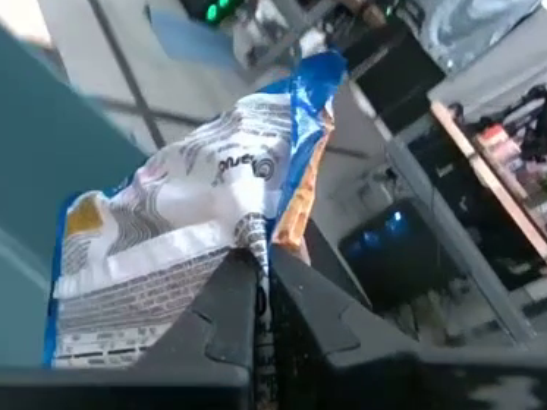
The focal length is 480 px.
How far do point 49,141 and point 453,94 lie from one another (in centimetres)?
362.6

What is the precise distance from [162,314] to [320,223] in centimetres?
268.0

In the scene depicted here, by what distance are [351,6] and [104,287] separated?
289.5cm

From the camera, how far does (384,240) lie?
2.616m

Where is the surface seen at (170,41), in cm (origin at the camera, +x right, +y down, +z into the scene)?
(-56.9, -90.8, 258.0)

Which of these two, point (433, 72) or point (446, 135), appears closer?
point (446, 135)

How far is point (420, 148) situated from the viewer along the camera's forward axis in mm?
2708

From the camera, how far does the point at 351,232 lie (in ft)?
9.098

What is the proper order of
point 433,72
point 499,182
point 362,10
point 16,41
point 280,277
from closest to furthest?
point 280,277 → point 16,41 → point 499,182 → point 362,10 → point 433,72

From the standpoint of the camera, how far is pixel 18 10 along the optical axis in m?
0.426

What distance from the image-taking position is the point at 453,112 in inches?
104.87

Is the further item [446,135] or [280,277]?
[446,135]

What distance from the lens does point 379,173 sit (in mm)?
3064

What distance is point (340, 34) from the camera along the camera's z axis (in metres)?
3.049

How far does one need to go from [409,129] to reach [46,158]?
2.688 meters

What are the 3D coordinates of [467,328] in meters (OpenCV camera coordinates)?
(1.064, 0.692, 2.885)

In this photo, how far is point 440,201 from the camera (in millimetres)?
2644

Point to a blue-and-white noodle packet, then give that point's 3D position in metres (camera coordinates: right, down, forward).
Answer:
(184, 224), at (-0.022, 0.005, 0.113)
